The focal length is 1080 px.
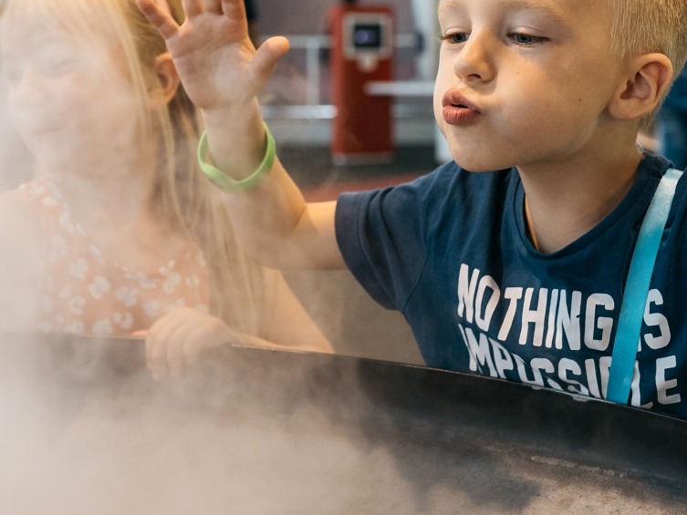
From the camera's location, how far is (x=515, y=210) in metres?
0.87

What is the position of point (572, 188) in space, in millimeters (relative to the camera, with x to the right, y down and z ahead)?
(176, -53, 828)

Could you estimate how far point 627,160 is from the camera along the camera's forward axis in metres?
0.84

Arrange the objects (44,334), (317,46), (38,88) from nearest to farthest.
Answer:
(44,334) < (38,88) < (317,46)

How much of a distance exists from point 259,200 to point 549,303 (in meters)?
0.27

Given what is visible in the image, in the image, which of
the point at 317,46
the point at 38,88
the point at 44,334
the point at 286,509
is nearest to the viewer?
the point at 286,509

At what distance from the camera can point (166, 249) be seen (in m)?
1.13

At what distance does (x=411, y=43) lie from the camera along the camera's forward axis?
1216cm

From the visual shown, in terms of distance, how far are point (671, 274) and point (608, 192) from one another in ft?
0.29

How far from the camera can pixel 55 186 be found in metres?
1.13

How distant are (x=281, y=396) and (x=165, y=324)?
4.5 inches

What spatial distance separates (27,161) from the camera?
148 cm

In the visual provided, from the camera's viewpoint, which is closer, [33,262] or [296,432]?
[296,432]

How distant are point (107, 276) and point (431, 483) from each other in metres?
0.54

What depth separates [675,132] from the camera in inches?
156

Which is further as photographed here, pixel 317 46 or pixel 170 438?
pixel 317 46

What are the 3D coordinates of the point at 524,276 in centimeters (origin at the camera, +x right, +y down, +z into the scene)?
(14, 1, 84)

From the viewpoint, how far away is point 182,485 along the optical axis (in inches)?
28.0

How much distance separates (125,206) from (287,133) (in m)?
7.63

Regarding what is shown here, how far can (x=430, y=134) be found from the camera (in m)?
8.77

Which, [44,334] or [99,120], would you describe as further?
[99,120]

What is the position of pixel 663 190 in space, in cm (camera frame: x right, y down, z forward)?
(24, -5, 79)

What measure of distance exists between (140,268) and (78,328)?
3.5 inches
